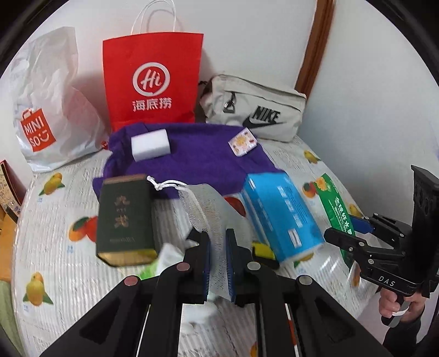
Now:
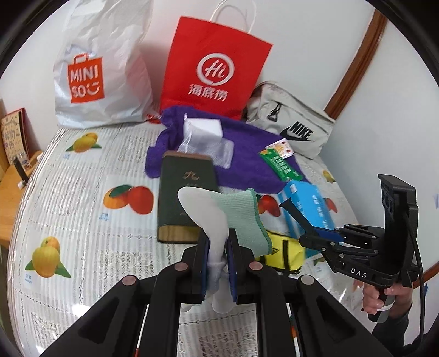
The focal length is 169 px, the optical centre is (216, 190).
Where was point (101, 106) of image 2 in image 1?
[56, 149]
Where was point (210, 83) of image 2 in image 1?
[151, 94]
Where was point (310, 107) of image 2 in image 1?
[271, 87]
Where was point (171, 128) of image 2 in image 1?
[117, 153]
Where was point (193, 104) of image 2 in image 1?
[142, 120]
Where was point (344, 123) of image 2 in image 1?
[319, 95]
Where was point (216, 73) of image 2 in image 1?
[153, 83]
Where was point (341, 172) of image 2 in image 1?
[327, 147]
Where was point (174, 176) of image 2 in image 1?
[110, 203]
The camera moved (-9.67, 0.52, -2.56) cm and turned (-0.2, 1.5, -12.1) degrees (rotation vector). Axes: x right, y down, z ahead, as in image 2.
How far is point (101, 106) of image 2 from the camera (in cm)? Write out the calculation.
Same point in image 1: (56, 149)
Lens distortion: too large to triangulate
Estimated depth ≈ 24.7 cm
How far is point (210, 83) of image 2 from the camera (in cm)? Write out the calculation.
Same point in image 1: (151, 94)
Lens distortion: too large to triangulate
Estimated depth ≈ 34.8 cm
